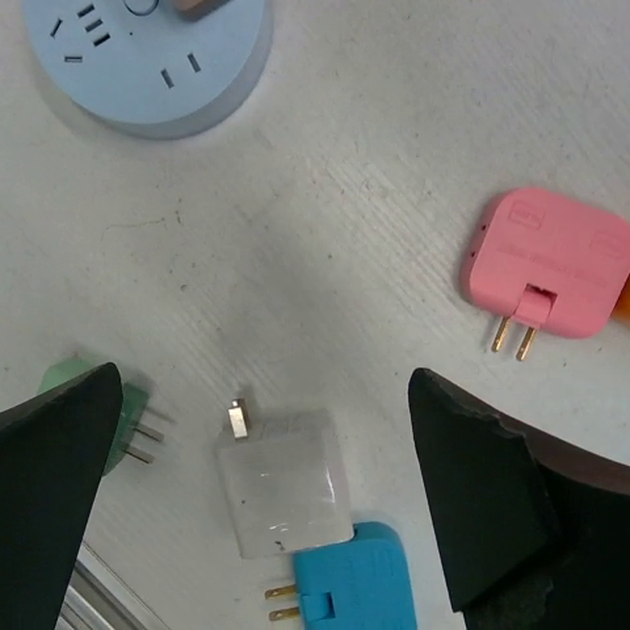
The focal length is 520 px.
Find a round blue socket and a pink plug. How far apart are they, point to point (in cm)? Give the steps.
Round blue socket: at (160, 72), depth ≈ 20.9 cm
Pink plug: at (549, 263), depth ≈ 22.3 cm
Offset across the image ≈ 18.3 cm
Depth offset = 22.3 - 20.9 = 1.4 cm
Total distance = √(offset across the image² + depth offset²) = √(18.3² + 1.4²) = 18.4 cm
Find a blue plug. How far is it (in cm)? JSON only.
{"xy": [353, 584], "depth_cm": 25.0}
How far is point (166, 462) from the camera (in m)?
0.265
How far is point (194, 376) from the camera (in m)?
0.257
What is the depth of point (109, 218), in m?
0.248
